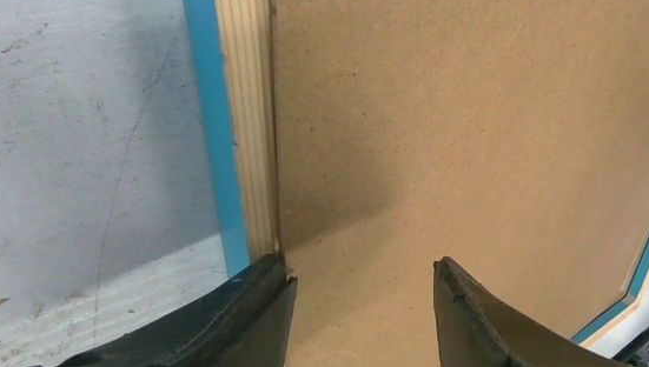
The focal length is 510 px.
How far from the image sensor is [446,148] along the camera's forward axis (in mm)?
174

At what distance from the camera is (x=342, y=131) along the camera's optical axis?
14.5 centimetres

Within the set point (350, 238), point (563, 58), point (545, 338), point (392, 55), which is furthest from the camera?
point (563, 58)

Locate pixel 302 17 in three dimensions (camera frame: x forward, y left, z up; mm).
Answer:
(125, 5, 40)

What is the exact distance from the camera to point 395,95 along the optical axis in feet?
0.49

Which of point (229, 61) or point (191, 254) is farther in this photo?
point (191, 254)

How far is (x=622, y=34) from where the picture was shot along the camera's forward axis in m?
0.21

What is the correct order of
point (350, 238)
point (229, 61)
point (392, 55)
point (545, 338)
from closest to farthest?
point (545, 338) → point (229, 61) → point (392, 55) → point (350, 238)

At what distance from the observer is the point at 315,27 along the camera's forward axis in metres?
0.13

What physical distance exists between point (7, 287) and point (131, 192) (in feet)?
0.12

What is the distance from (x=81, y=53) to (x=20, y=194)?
0.04 meters

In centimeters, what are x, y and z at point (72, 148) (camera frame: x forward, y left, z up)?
(12.8, 6.0, 0.8)

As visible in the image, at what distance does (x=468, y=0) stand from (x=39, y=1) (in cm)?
11.0

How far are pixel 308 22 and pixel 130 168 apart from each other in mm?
60

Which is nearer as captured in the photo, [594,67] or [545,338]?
[545,338]

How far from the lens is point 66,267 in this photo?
141mm

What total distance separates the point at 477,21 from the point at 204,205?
101 mm

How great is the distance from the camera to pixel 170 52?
0.428 ft

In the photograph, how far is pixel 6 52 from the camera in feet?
0.37

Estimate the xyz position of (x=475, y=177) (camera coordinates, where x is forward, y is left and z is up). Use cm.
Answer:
(19.0, -5.8, 0.2)

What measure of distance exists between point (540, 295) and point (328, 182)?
0.19 meters

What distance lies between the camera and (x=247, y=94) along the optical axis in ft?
0.41

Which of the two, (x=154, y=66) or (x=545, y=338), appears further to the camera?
(x=154, y=66)
